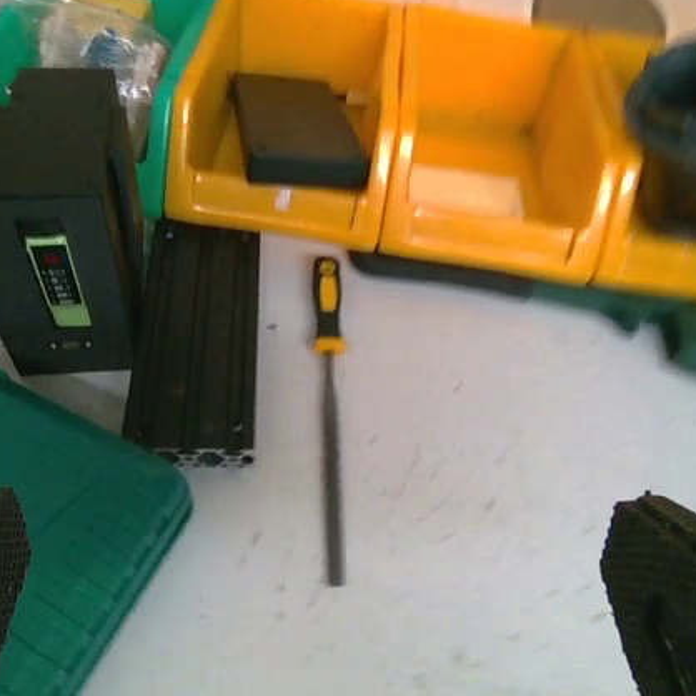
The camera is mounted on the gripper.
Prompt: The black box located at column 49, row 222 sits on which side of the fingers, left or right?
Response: left

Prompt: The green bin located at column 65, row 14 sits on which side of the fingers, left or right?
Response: left

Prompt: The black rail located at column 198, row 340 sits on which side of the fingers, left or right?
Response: left

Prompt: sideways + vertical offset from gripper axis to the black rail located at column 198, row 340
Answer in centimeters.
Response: 6.2 centimeters left; 8.5 centimeters down

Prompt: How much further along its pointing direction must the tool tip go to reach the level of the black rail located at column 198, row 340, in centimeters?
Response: 21.3 centimeters

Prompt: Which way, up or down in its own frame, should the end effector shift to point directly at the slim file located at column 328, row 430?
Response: down

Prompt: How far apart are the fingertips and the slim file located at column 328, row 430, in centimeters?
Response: 22.4 centimeters

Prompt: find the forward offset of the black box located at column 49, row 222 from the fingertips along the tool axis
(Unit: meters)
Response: 0.162 meters

